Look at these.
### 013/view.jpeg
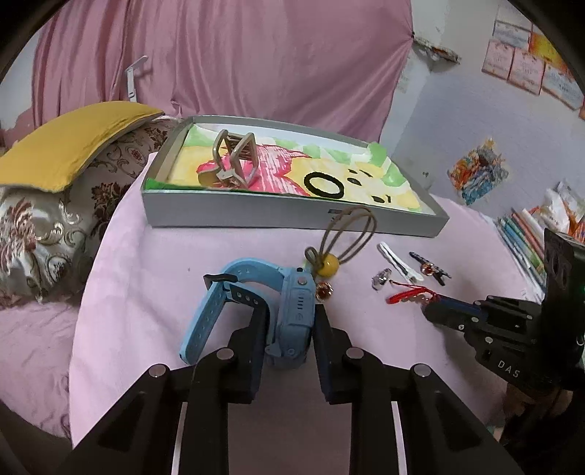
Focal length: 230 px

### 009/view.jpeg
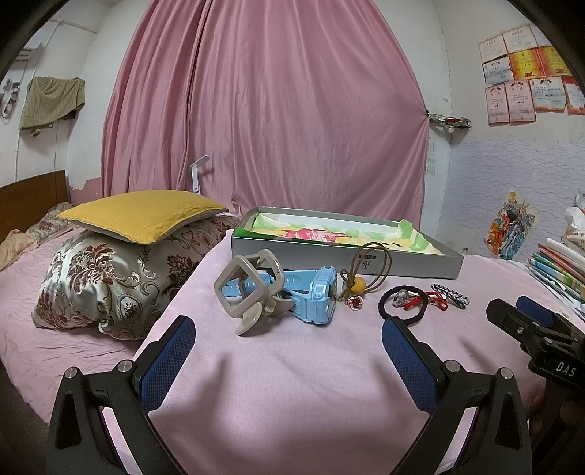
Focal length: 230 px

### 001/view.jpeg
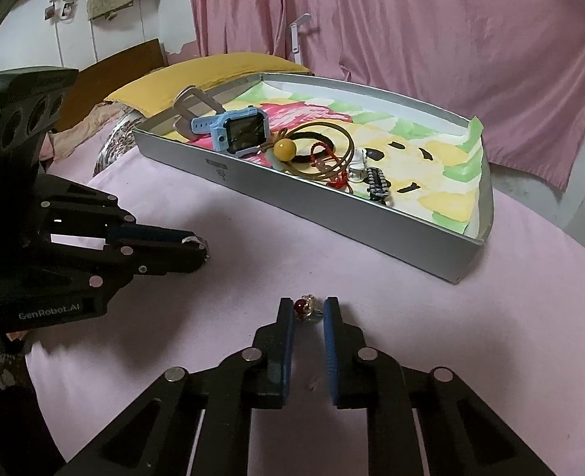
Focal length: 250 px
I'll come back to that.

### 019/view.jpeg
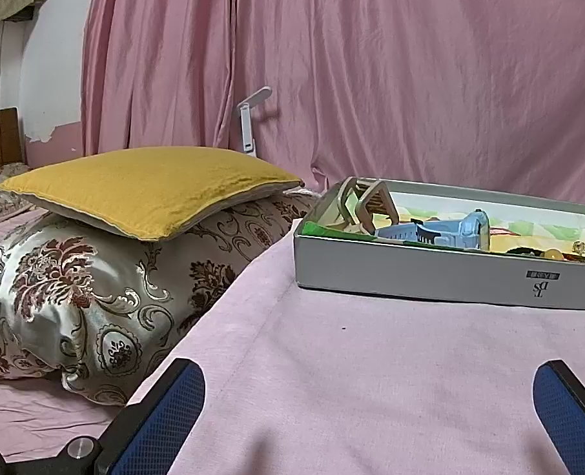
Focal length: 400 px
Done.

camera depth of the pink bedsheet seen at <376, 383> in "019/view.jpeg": 17.2 cm
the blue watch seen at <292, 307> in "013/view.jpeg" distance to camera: 10.6 cm
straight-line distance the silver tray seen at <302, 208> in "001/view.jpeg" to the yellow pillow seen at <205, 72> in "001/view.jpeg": 62.5 cm
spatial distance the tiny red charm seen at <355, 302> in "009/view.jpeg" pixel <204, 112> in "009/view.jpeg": 153.7 cm
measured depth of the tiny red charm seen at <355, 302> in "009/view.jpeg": 20.9 cm
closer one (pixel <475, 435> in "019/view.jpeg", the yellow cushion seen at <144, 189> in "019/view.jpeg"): Pixel <475, 435> in "019/view.jpeg"
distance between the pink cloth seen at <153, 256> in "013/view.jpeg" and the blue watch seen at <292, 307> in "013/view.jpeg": 11.3 cm
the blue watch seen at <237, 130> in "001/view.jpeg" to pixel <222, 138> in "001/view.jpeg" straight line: 1.5 cm
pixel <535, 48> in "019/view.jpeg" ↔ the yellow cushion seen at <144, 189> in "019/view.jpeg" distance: 126.2 cm
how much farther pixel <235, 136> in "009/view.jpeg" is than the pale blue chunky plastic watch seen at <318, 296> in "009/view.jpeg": 107.9 cm
